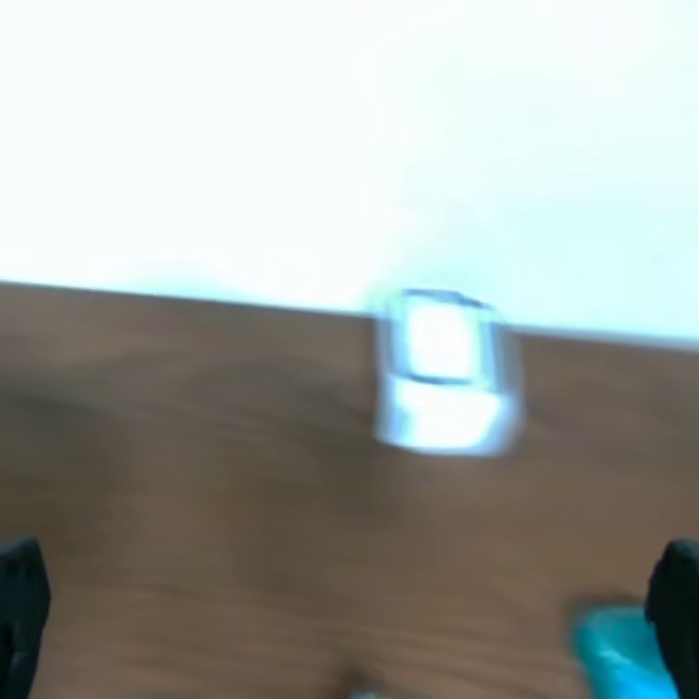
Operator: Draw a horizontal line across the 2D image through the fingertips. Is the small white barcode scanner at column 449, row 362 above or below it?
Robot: above
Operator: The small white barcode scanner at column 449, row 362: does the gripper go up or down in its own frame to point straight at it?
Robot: down
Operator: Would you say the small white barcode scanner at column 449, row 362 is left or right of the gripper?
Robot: right
